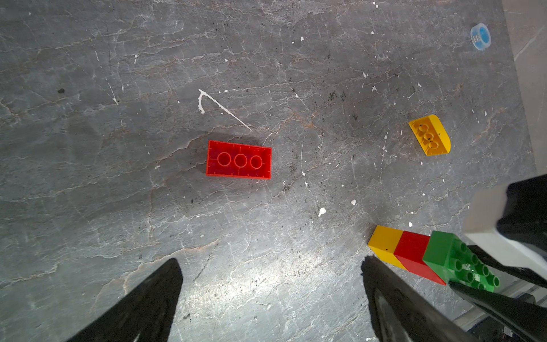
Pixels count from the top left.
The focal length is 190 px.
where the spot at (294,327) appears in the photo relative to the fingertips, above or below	below
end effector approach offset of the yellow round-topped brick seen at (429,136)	0.23m
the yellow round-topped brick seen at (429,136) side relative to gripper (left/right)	right
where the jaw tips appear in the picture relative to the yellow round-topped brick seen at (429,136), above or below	below
